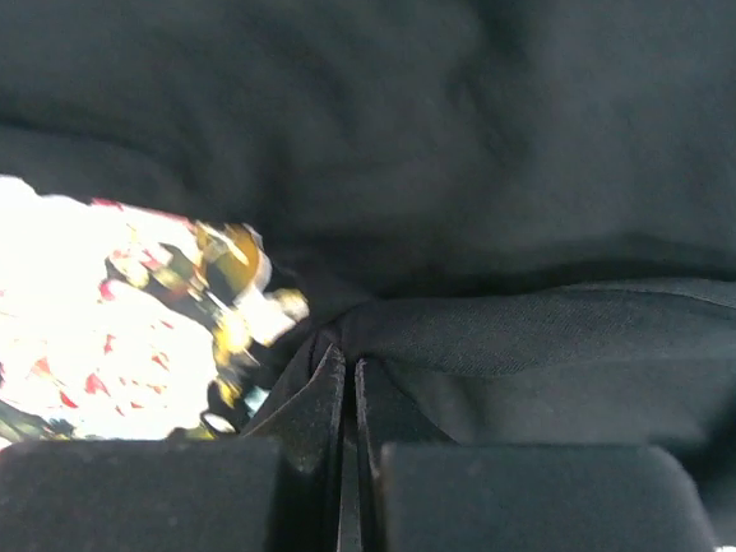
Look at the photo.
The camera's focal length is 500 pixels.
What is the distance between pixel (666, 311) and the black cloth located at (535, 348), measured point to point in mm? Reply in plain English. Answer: ~42 millimetres
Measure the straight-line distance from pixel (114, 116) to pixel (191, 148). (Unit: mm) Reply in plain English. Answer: Close to 23 millimetres.
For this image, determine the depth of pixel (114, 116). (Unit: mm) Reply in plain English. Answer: Around 142 millimetres.
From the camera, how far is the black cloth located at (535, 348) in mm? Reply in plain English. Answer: The camera is 149 millimetres from the black cloth located at (535, 348).
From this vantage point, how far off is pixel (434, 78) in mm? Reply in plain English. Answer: I'd say 141 millimetres.
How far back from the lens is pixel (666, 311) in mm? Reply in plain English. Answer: 152 millimetres from the camera.
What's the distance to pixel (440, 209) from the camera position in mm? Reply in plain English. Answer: 153 millimetres, roughly.
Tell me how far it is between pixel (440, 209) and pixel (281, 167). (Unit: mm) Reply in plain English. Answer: I get 50 millimetres.
